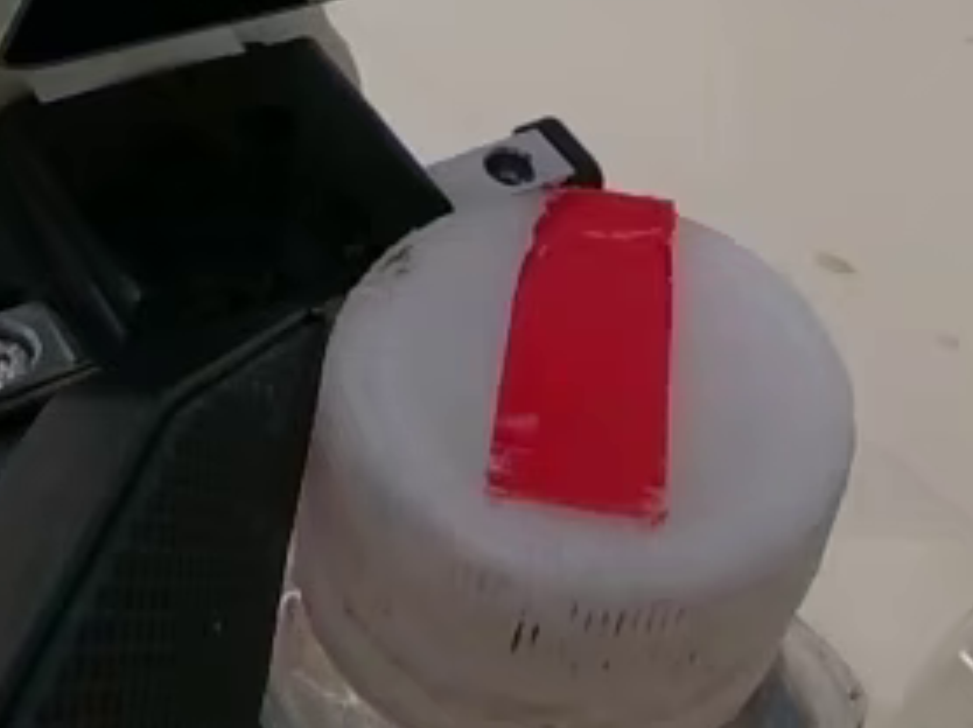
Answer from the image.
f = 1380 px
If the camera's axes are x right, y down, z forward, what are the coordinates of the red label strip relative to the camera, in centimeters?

(-0.5, 1.4, 9.7)

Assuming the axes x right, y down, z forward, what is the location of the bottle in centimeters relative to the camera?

(-0.6, 3.6, 9.8)

